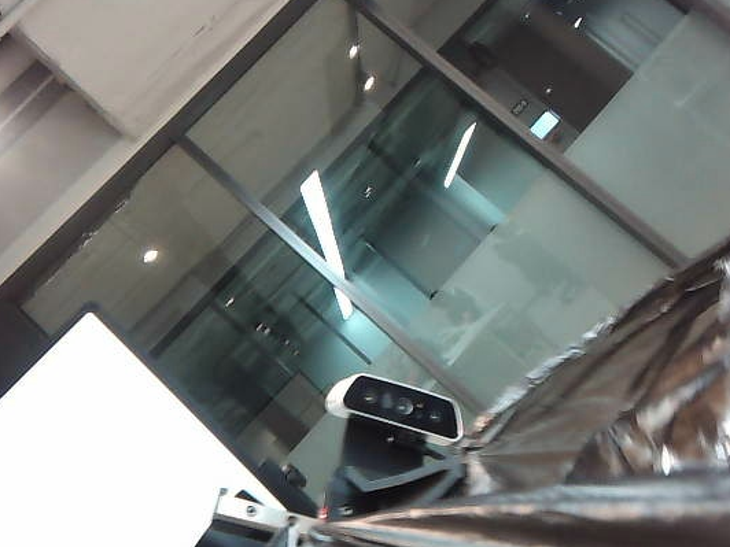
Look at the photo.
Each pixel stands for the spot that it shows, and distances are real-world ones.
**What's the spatial distance between the spot at (x=271, y=124) and the spot at (x=26, y=10)?**
1.44 metres

**How far away from the viewer does the spot at (x=194, y=246) sit?**
3.48 metres

**what depth is the spot at (x=271, y=124) at**
3.34 metres

**Estimate the distance between the camera and the spot at (x=537, y=91).**
3.25 metres

**How far does the spot at (x=26, y=10) lie from the point of view of this shot?**
2.03 metres

**How much distance lies between the spot at (x=537, y=91) and the spot at (x=272, y=203), point to point?**
1.52 metres

